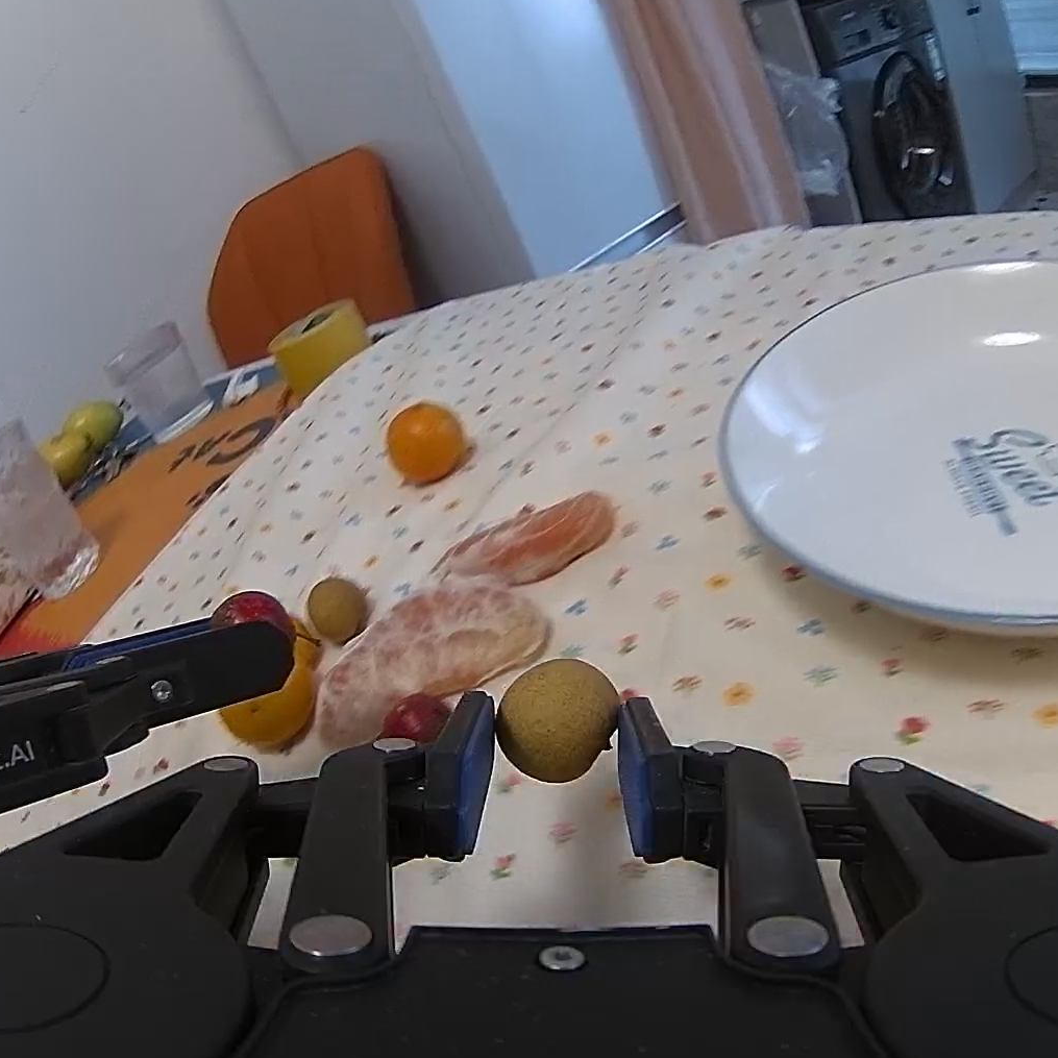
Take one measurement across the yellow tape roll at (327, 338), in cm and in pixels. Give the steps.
Actual span ≈ 8.0 cm
Opposite edges: (281, 373), (359, 311)
Span in pixels = √((359 - 281)² + (373 - 311)²) = 100 px
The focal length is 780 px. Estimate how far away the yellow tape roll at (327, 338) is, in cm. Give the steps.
Depth = focal length · actual span / span in pixels = 780 · 8.0 / 100 = 62.4 cm
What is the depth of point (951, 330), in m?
0.284
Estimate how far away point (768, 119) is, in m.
1.169
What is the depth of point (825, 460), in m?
0.265
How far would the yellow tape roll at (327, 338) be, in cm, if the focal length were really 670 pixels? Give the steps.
Depth = focal length · actual span / span in pixels = 670 · 8.0 / 100 = 53.6 cm
